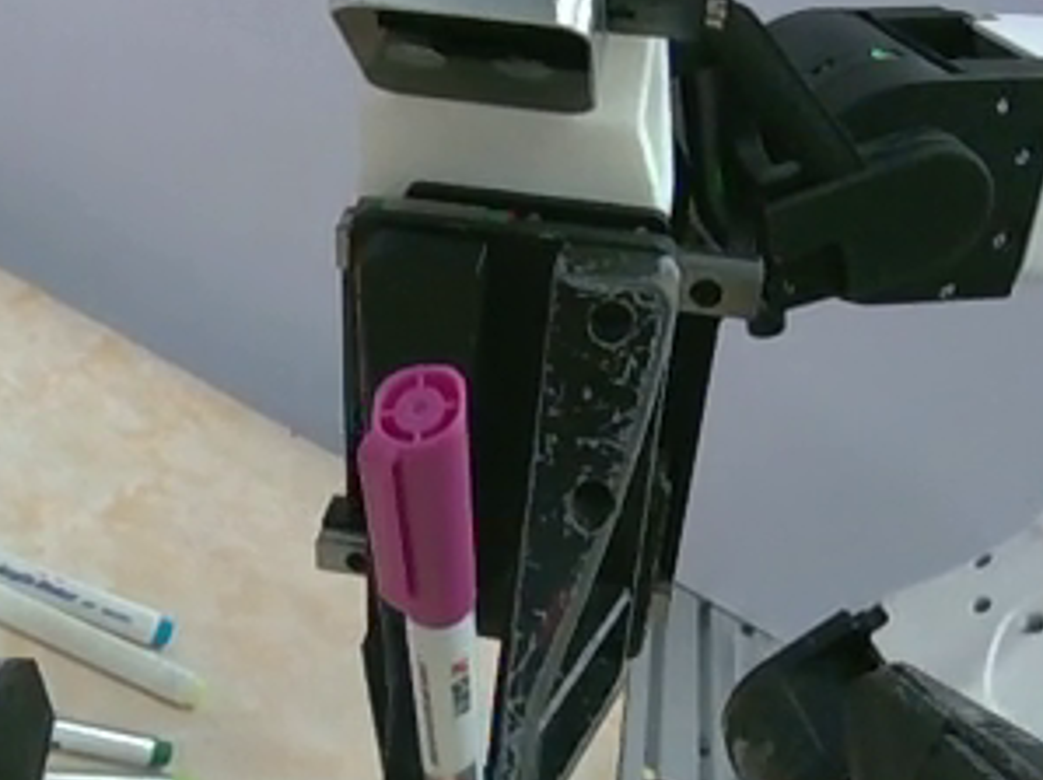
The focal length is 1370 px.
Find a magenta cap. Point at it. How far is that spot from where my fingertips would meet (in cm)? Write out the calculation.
Where the fingertips would meet: pixel (450, 696), depth ≈ 14.9 cm
Magenta cap: pixel (411, 463), depth ≈ 16.6 cm
Forward = object depth - fingertip depth = 16.6 - 14.9 = 1.7 cm
Right of the fingertips ≈ -0.5 cm
Down from the fingertips ≈ -2.6 cm
Distance = √(forward² + right² + down²) = √(1.7² + (-0.5)² + (-2.6)²) = 3.1 cm
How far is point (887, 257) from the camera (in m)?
0.322
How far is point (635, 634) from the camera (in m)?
0.295
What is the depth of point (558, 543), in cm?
24.6
